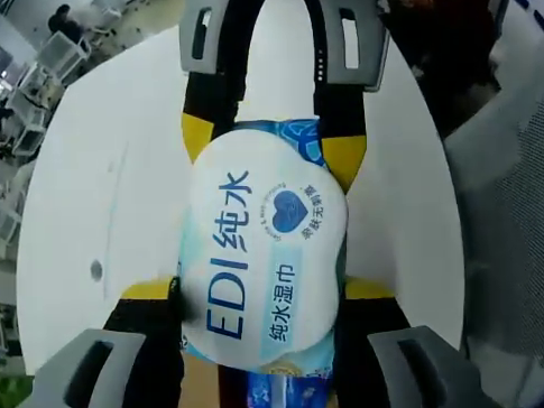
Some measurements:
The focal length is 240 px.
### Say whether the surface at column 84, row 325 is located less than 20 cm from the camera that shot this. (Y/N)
N

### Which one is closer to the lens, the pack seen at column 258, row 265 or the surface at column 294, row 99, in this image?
The pack seen at column 258, row 265 sits closer.

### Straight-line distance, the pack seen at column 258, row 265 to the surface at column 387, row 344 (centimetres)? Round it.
The distance is about 6 cm.

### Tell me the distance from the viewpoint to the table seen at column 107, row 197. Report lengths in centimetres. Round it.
About 39 cm from the camera.

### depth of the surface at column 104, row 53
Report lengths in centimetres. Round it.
Around 202 cm.

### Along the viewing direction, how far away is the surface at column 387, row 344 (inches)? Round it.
It's roughly 2 in from the lens.

